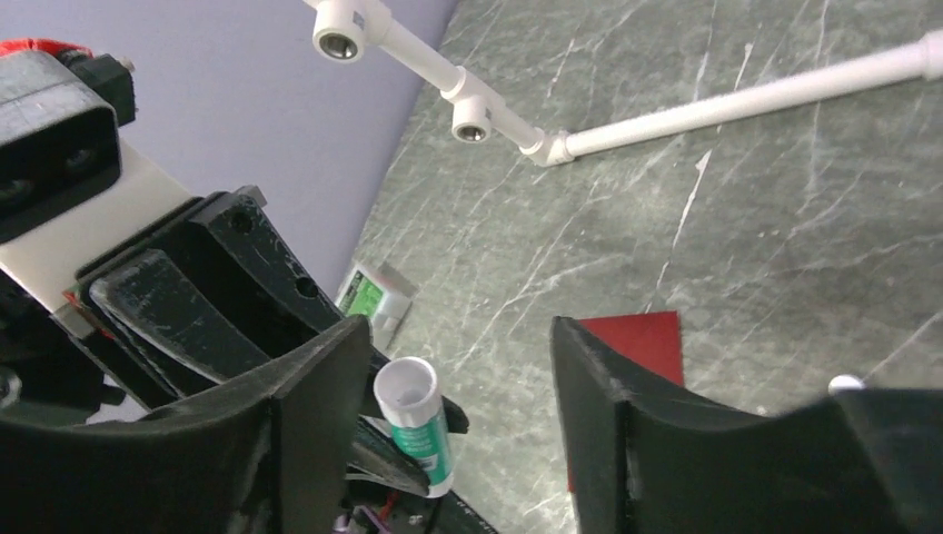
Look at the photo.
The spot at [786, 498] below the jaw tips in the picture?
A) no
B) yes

B

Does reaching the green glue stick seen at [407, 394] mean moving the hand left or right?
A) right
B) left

B

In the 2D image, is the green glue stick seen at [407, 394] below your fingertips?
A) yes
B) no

A

